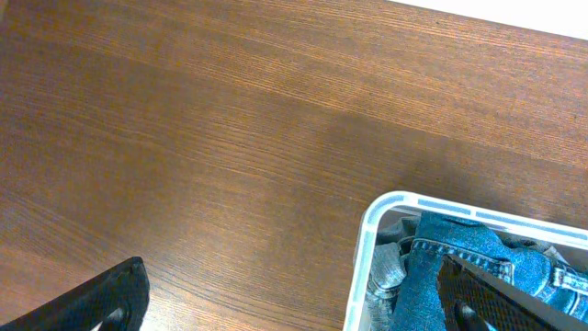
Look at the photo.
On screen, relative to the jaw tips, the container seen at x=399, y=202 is higher.
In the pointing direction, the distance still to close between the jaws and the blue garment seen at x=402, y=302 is 9.0cm.
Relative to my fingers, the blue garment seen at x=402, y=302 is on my right.
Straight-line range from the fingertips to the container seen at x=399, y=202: 14.8cm.
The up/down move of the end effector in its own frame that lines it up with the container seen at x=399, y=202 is 4.9cm down.
